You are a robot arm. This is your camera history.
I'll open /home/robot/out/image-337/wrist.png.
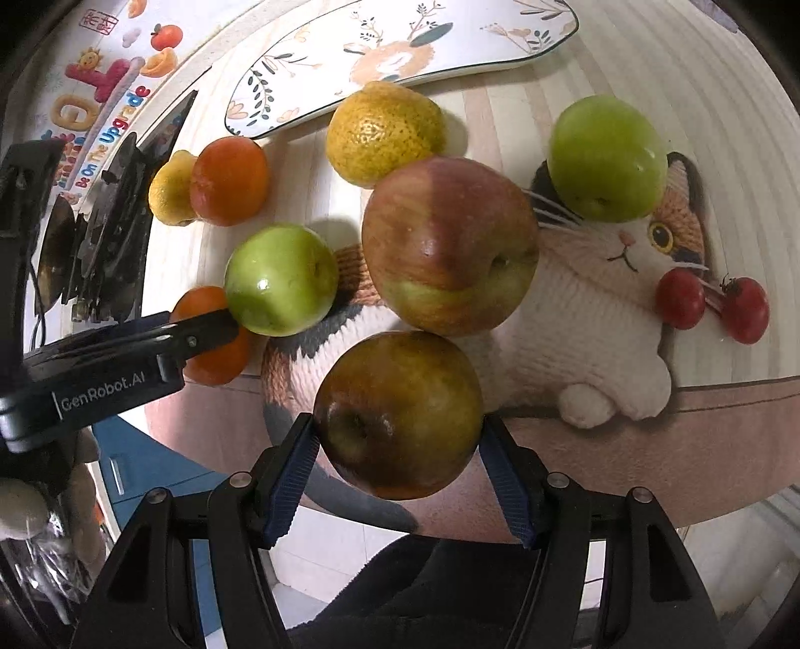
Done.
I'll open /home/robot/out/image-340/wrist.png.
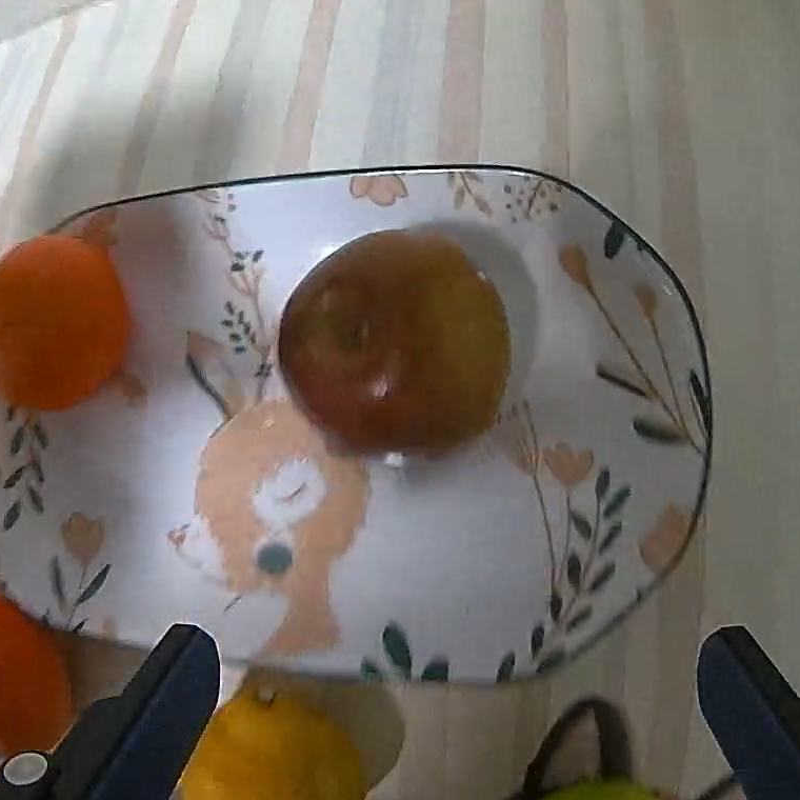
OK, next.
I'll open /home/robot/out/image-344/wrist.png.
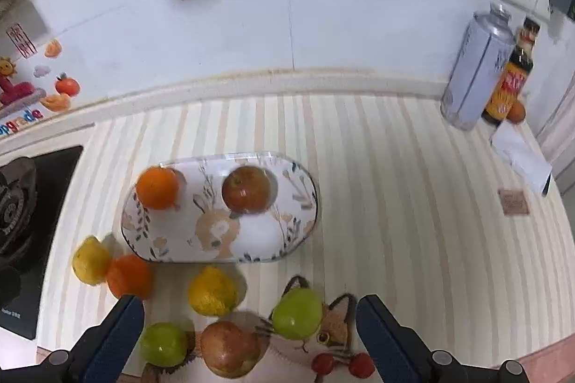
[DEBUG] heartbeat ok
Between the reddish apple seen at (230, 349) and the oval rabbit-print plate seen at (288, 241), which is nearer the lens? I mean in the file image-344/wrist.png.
The reddish apple.

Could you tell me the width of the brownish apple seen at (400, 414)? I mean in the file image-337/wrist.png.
~2.3 inches.

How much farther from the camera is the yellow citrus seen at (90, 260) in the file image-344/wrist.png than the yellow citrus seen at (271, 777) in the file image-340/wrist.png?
7.4 inches.

